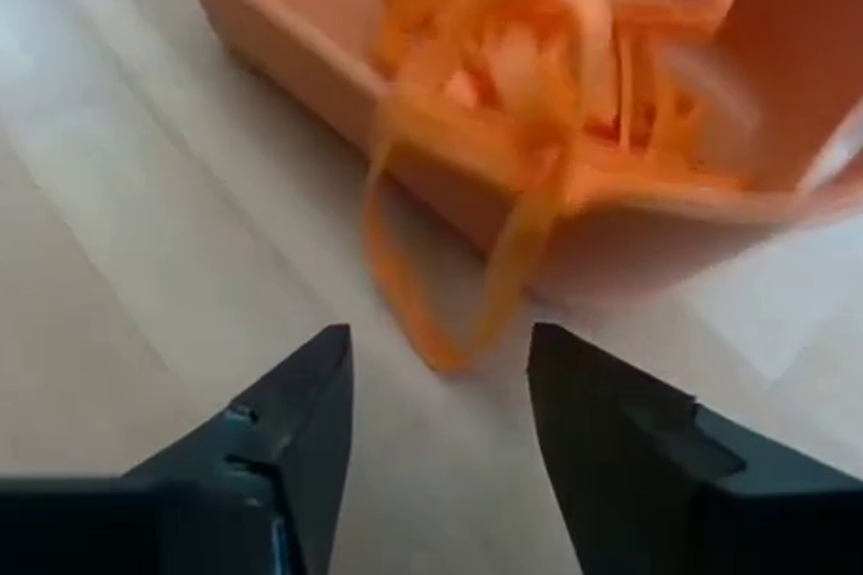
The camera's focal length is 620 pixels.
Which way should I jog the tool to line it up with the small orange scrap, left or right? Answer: right
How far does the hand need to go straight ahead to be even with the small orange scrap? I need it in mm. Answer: 19 mm
